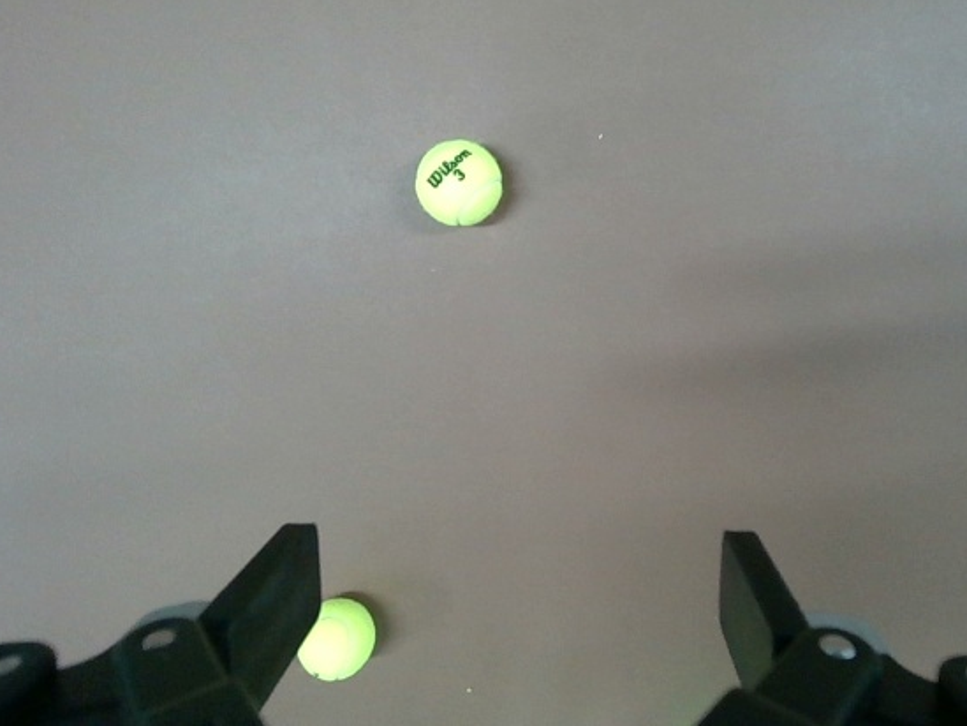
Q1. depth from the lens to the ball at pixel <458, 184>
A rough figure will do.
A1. 523 mm.

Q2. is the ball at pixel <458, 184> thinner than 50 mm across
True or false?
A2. False.

